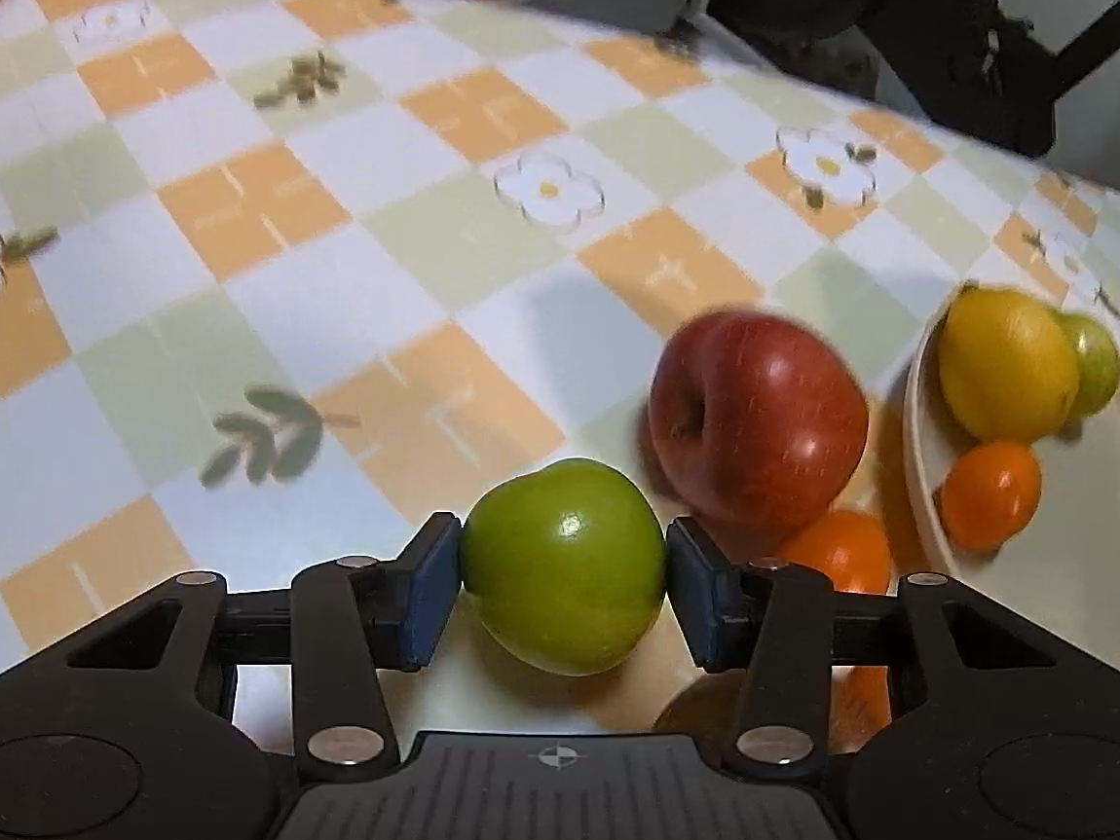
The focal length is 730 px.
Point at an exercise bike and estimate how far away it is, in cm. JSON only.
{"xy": [1014, 22], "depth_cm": 80.0}
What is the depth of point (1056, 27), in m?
1.038
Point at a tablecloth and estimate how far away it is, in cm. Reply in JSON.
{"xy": [264, 246], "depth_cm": 23.6}
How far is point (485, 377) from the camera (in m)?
0.229
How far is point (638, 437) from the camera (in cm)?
22.9
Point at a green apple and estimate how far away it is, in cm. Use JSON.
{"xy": [563, 595], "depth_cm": 13.3}
